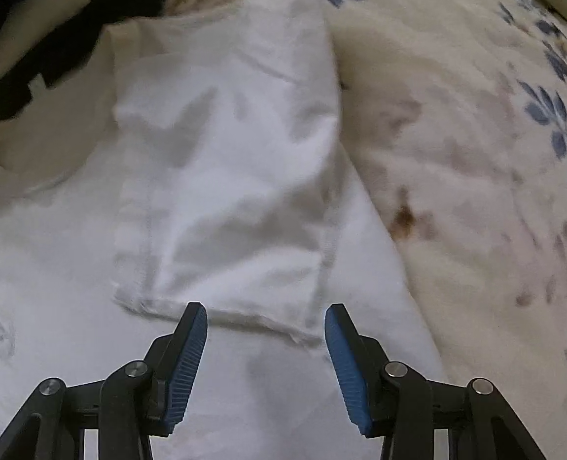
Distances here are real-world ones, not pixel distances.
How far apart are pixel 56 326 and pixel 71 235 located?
6.3cm

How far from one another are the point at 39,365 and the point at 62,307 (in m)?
0.056

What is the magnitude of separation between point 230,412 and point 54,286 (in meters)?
0.139

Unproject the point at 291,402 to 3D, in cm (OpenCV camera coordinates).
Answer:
(0.5, 9.1, 14.2)

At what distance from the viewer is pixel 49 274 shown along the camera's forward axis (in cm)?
15.8

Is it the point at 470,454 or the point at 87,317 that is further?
the point at 87,317

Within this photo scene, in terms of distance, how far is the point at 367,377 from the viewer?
7.4 cm

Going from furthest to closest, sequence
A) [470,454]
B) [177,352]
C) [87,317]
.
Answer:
1. [87,317]
2. [177,352]
3. [470,454]

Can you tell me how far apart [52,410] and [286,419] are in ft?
0.398

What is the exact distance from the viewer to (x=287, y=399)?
14.2cm

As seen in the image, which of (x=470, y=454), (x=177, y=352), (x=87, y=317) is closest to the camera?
(x=470, y=454)

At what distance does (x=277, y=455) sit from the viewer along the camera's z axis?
13.4 cm

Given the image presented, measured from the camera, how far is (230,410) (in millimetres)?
142

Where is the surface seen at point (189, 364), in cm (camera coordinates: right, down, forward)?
(-3.1, 4.5, 9.2)

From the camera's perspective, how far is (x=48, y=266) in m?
0.159

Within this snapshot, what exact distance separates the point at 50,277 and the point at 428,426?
216 millimetres

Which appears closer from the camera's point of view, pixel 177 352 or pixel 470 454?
pixel 470 454

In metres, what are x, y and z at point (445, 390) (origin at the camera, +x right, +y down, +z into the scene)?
(0.046, 0.045, 0.068)

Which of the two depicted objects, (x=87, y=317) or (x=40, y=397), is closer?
(x=40, y=397)

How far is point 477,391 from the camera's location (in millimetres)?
62

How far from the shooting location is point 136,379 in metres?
0.069

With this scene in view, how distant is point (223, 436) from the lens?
13.8 centimetres

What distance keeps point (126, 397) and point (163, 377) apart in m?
0.014
